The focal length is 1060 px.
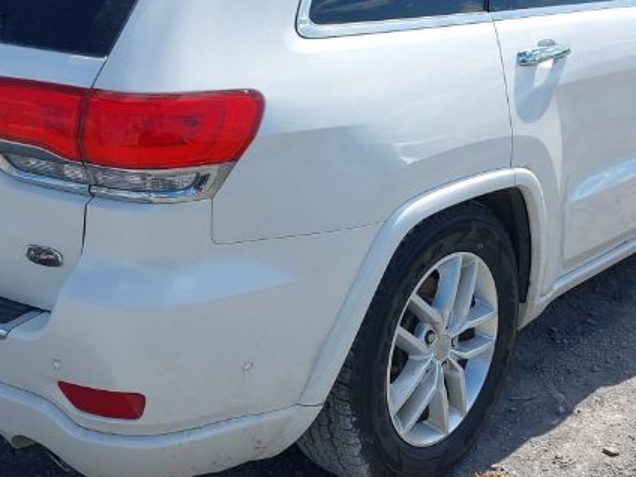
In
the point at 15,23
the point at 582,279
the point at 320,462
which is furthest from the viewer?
the point at 582,279

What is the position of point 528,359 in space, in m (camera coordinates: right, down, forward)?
(0.81, 0.46, 4.10)

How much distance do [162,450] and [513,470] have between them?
135 centimetres

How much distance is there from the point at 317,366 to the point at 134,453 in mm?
482

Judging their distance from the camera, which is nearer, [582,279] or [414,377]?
[414,377]

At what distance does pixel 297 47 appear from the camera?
2.46m

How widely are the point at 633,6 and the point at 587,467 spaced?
160cm

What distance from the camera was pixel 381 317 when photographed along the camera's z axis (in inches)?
109

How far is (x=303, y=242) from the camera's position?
8.08ft

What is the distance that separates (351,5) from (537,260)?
3.78 ft

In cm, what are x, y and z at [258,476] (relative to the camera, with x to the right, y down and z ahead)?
(-18, 73, 332)

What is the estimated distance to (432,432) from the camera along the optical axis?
3191 millimetres

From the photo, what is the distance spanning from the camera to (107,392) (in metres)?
2.36

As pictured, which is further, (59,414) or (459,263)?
(459,263)

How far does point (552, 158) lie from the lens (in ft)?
10.6

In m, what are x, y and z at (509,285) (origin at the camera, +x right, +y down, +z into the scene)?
(0.59, 0.15, 3.28)

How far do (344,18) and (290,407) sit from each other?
97cm

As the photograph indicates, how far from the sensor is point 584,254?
12.2 ft

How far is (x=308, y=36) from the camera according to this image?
2500mm

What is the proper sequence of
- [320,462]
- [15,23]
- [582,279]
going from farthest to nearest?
1. [582,279]
2. [320,462]
3. [15,23]

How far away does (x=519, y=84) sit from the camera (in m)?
3.05

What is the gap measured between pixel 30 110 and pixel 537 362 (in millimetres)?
2429

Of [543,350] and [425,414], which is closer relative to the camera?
[425,414]
